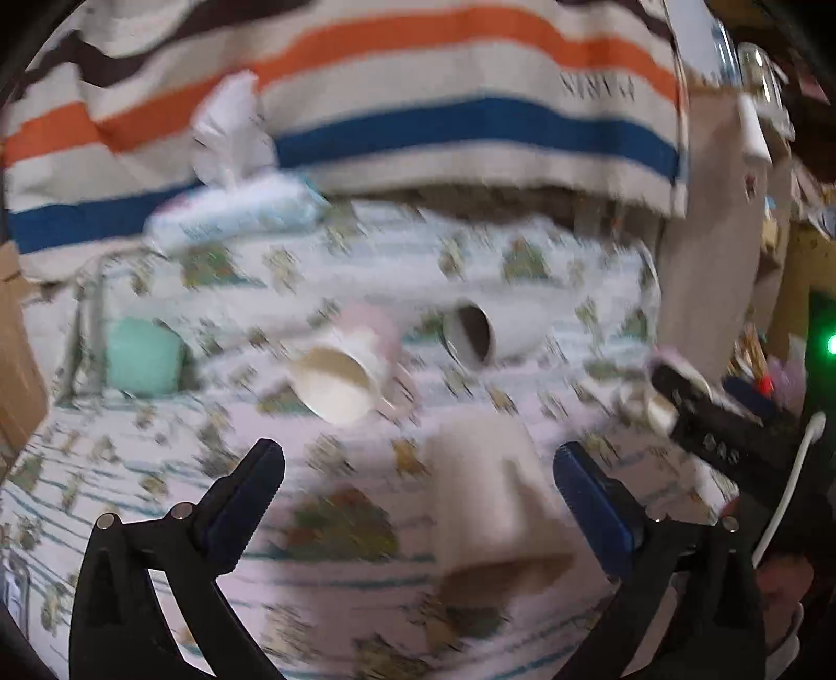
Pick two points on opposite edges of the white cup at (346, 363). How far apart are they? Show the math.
Real size ≈ 8.7 cm
Endpoints: (334, 322), (362, 417)
Size in pixels = sqrt((362 - 334)^2 + (417 - 322)^2) = 99 px
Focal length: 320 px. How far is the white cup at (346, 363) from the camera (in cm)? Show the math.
Distance from the camera = focal length * real size / size in pixels = 320 * 8.7 / 99 = 28.1 cm
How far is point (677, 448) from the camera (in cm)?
24.6
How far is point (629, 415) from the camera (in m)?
0.290
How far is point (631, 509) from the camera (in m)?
0.063
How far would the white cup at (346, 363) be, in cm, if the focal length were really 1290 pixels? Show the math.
Distance from the camera = focal length * real size / size in pixels = 1290 * 8.7 / 99 = 113.4 cm
